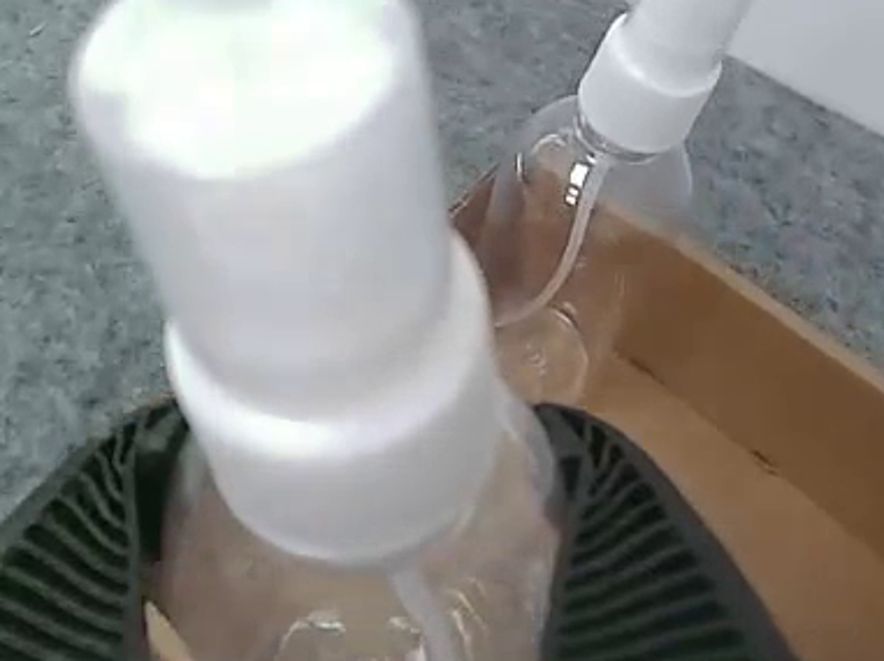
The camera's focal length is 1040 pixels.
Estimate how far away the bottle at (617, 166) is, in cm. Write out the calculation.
Actual size: about 3.9 cm
Edge pixels: (524, 132), (689, 193)
Size in pixels = sqrt((689 - 524)^2 + (193 - 132)^2) = 176 px
Depth = focal length * actual size / size in pixels = 1040 * 3.9 / 176 = 23.0 cm
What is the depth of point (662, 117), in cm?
19.8
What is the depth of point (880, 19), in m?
0.36
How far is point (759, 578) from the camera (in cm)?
26.9
